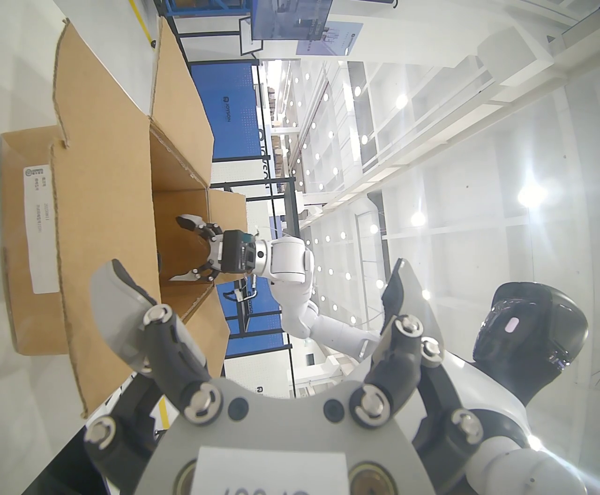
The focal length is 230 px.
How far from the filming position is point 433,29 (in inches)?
96.77

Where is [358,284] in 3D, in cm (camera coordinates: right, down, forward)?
(185.9, 85.3, 582.3)

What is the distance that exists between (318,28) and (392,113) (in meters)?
2.718

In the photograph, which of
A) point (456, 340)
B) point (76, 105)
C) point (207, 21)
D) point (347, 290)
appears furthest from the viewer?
point (347, 290)

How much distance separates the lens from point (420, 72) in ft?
12.068

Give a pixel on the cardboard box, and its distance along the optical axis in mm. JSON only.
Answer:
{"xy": [103, 187], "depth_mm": 145}

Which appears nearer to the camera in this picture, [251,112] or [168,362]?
[168,362]

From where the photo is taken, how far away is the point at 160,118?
241 millimetres

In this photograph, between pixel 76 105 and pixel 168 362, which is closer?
pixel 168 362

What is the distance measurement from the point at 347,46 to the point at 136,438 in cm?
387.5

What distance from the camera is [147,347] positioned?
0.242 ft

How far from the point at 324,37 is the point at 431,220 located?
3.514 metres

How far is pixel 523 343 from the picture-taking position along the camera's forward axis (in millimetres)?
424

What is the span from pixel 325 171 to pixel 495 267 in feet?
14.121

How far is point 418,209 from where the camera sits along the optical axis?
4411mm

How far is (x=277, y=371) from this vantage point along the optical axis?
11.167 feet

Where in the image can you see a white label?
[39,230]

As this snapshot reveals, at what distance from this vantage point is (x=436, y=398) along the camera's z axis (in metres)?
0.070

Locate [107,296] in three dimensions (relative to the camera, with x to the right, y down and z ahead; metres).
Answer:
(-0.068, 0.017, 0.083)
